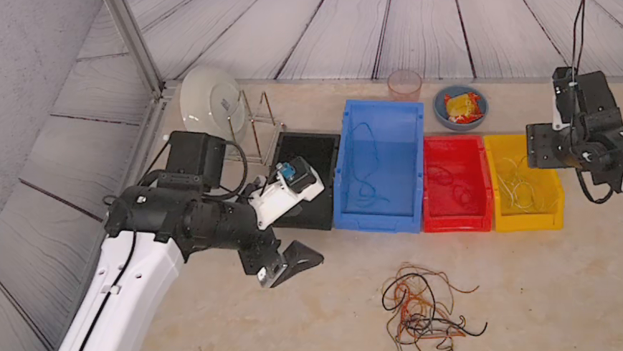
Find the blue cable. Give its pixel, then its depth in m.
(375, 146), 1.109 m
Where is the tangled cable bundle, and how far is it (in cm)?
(418, 300), 88.2 cm
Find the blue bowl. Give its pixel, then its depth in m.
(452, 90), 1.162 m
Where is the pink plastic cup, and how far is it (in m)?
(407, 86), 1.153 m
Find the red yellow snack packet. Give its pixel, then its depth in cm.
(463, 108), 113.3 cm
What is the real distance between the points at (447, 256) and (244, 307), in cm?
35.5
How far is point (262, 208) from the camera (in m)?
0.662
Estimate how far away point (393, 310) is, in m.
0.874
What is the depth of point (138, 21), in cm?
114.3
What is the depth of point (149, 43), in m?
1.190
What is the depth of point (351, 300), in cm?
90.8
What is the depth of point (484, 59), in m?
1.230
